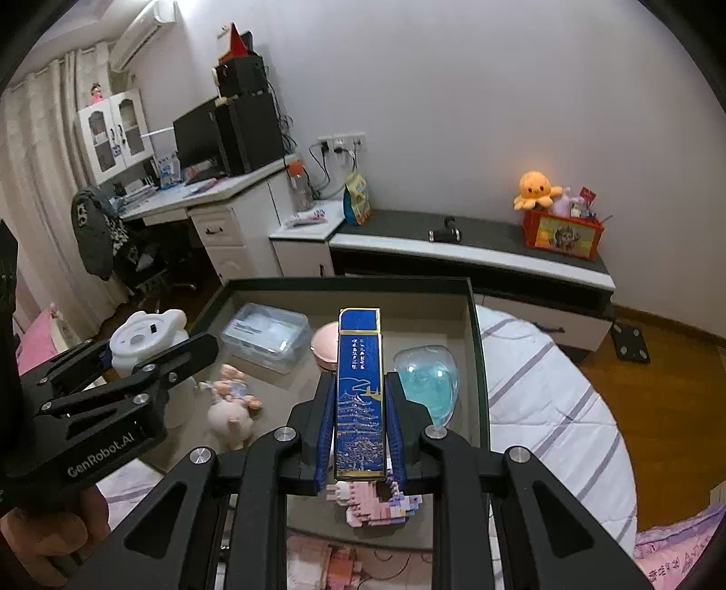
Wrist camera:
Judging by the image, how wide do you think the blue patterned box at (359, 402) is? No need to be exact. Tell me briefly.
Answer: Something like 17 mm.
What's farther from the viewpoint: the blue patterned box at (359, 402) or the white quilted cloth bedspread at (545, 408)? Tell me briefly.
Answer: Probably the white quilted cloth bedspread.
